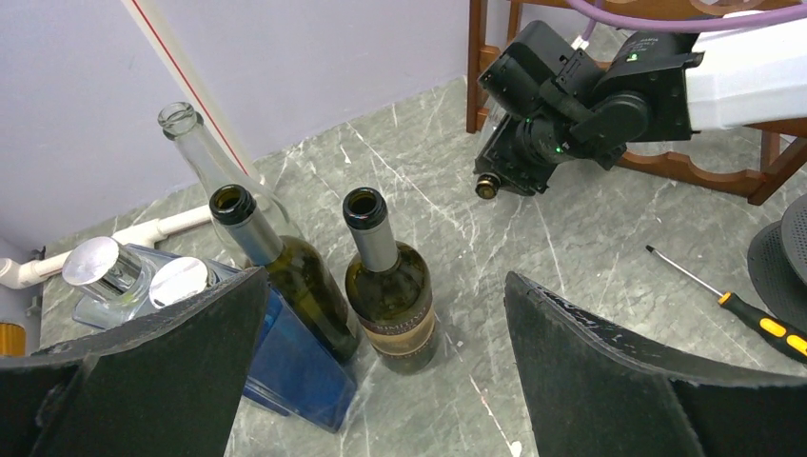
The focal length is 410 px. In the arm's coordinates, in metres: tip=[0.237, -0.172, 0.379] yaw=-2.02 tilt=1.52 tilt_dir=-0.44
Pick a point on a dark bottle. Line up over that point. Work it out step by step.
Dark bottle: pixel (387, 283)
Spot straight below the gripper: (424, 444)
Offset right in the image ≈ -0.021 m
Offset up in the image ≈ 0.087 m
Image right, in the arm's axes = (cos(yaw), sin(yaw)) = (cos(-2.02), sin(-2.02)) = (-0.434, -0.901)
Image up, in the arm's axes = (-sin(yaw), cos(yaw)) = (0.901, -0.434)
Move = offset right × image right + offset up × image up = -0.021 × (-0.434, -0.901) + 0.087 × (0.901, -0.434) = (0.088, -0.019) m
Target = tip + move = (0.237, -0.172) + (0.088, -0.019) = (0.325, -0.191) m
Distance to move = √(0.088² + (-0.019)²) = 0.090 m
Lined up before the move (within 0.02 m)? 0.090 ≥ 0.02, so no
